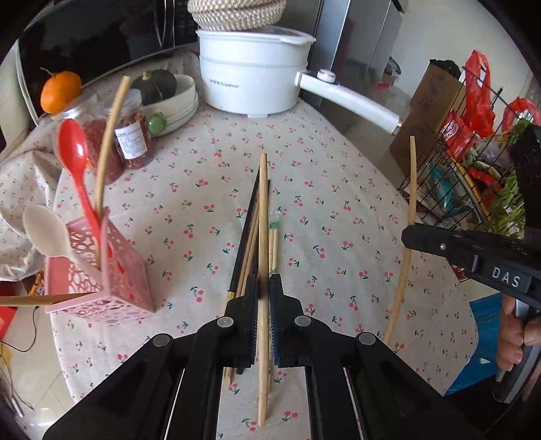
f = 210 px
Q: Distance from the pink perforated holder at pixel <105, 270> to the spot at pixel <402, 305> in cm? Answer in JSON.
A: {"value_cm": 31.8}
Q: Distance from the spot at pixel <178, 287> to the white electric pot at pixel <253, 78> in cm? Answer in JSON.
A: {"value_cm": 34.5}
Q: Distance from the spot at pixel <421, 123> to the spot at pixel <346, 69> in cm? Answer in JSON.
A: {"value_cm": 54.4}
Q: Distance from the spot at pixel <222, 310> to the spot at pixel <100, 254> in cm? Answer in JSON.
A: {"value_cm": 13.3}
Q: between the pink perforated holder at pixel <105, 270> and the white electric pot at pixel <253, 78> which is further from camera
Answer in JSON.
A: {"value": "white electric pot"}
